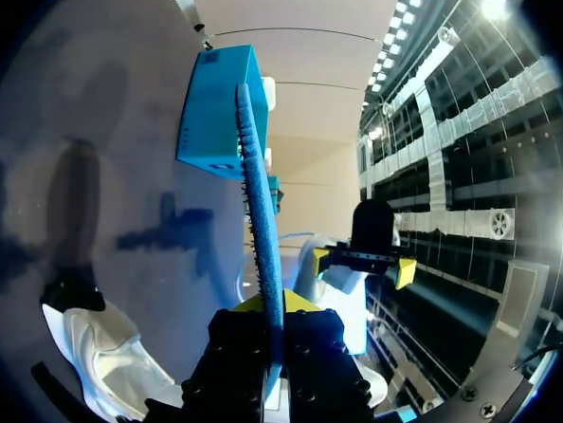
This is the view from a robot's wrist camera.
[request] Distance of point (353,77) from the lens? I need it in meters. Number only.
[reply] 1.82
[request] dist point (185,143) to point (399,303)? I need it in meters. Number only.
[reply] 6.35
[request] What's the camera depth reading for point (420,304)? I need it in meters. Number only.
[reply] 3.83
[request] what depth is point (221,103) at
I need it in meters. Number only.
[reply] 0.36
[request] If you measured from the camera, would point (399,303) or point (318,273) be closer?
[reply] point (318,273)
